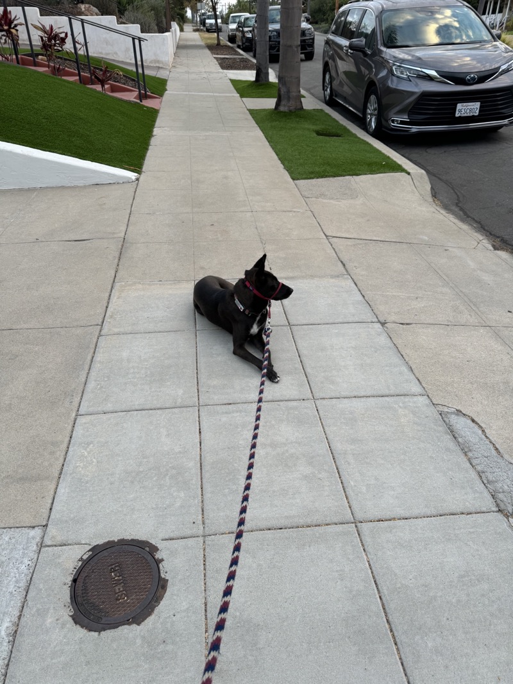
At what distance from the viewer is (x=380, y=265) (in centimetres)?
586

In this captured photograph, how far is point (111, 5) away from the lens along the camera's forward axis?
2283 centimetres

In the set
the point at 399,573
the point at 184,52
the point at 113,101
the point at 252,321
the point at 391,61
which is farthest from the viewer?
the point at 184,52

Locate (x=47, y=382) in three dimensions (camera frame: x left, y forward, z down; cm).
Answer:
(156, 395, 30)

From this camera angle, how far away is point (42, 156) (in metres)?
7.83

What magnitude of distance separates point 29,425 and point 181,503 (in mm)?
1278

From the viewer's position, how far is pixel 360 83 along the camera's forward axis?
10984 millimetres

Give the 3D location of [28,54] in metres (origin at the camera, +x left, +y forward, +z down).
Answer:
(6.50, 15.05, -8.19)

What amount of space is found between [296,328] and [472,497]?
2147 millimetres

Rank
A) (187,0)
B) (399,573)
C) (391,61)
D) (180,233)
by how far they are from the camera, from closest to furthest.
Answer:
1. (399,573)
2. (180,233)
3. (391,61)
4. (187,0)

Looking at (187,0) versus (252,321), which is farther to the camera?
(187,0)

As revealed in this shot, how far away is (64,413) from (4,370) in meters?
0.81

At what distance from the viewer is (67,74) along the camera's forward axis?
558 inches

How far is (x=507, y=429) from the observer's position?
3.54 metres

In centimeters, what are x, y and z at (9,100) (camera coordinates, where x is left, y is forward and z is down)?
(450, 962, -439)

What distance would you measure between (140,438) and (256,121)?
36.8 feet

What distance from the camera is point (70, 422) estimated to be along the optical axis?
3.56m

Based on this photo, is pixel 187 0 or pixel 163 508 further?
pixel 187 0

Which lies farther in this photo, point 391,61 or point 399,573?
point 391,61

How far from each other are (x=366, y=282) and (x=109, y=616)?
13.3 feet

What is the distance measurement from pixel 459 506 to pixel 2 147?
7590mm

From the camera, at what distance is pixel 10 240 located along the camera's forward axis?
6.25 m

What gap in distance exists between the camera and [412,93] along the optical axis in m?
9.12
